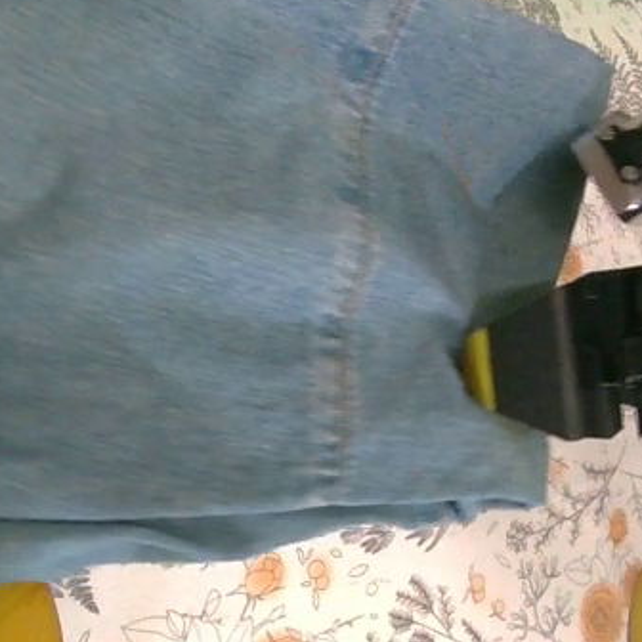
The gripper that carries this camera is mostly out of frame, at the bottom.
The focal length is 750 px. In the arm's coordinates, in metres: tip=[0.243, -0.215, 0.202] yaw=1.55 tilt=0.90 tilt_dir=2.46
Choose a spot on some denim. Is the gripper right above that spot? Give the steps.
Denim: at (125, 195)
Going straight down, the gripper lands at: (21, 557)
Offset right in the picture ≈ 0.025 m
Offset up in the picture ≈ 0.113 m
Picture right, in the arm's axes = (cos(yaw), sin(yaw)) = (cos(1.55), sin(1.55)) = (0.021, 1.000)
Picture up, in the arm's axes = (-sin(yaw), cos(yaw)) = (-1.000, 0.021)
Move = offset right · picture right + offset up · picture up = 0.025 · (0.021, 1.000) + 0.113 · (-1.000, 0.021) = (-0.112, 0.027) m
Target = tip + move = (0.243, -0.215) + (-0.112, 0.027) = (0.131, -0.188) m
Distance to move = √((-0.112)² + 0.027²) = 0.115 m
Lined up (within 0.02 m)? 0.115 ≥ 0.02, so no
